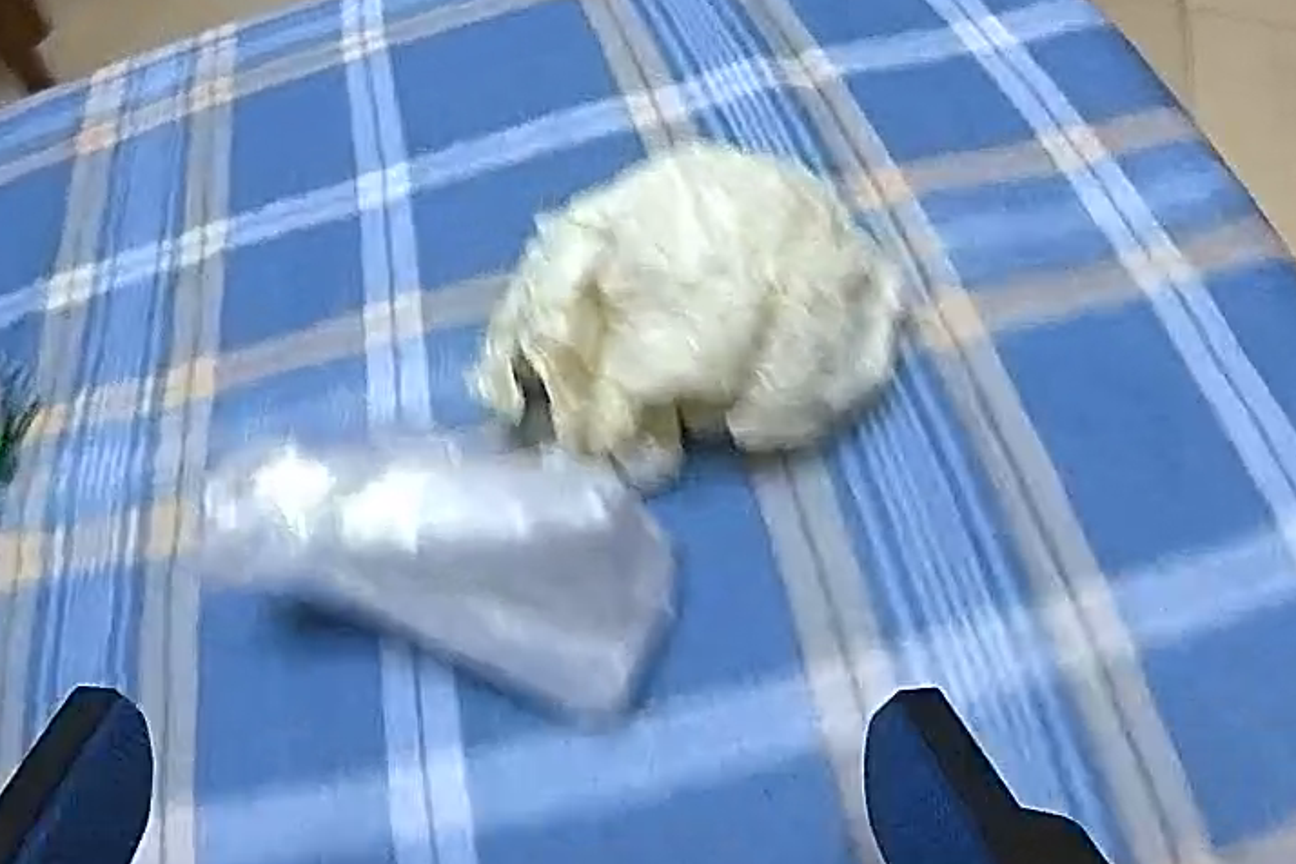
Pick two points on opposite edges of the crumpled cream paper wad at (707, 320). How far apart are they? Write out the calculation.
True span ≈ 6.4 cm
Edges: (525, 244), (880, 393)
Span in the image = sqrt((880 - 525)^2 + (393 - 244)^2) = 385 px
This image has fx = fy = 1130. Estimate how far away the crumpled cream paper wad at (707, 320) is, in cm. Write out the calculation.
Depth = focal length * true span / span in the image = 1130 * 6.4 / 385 = 18.8 cm
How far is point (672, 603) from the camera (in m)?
0.175
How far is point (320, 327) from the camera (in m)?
0.238
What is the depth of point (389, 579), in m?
0.166
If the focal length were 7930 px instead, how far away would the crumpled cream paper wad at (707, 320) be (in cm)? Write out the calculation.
Depth = focal length * true span / span in the image = 7930 * 6.4 / 385 = 131.8 cm
